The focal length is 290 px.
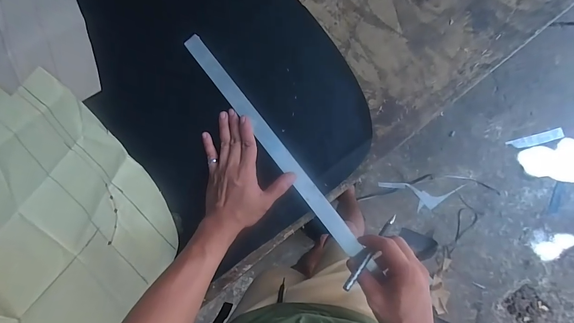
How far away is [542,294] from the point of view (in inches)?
47.67

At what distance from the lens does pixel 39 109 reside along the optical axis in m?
0.524

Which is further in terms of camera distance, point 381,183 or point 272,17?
point 381,183

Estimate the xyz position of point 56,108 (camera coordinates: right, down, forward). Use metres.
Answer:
(-0.409, -0.095, 0.520)

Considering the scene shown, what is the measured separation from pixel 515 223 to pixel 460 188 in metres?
0.266

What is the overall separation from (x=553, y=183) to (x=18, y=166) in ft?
5.655

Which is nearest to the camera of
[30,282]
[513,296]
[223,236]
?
[223,236]

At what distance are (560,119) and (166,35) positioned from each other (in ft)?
4.969

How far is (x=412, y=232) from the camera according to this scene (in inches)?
50.55

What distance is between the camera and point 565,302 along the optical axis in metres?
1.200

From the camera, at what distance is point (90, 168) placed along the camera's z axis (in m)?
0.500

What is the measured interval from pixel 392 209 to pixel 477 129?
49.7 centimetres

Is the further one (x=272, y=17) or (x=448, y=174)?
(x=448, y=174)

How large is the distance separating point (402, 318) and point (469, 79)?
343 mm

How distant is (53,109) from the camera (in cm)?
52.0

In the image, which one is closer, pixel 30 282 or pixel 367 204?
pixel 30 282

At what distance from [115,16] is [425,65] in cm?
53.1

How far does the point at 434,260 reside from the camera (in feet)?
4.133

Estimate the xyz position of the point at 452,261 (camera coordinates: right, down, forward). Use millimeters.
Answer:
(703, 424, 1240)

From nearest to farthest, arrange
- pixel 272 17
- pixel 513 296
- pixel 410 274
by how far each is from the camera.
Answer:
pixel 410 274 < pixel 272 17 < pixel 513 296

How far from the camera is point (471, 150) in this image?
1.250m

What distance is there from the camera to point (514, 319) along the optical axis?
1224 mm

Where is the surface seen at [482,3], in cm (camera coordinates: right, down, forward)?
(28.5, -23.0, 42.7)
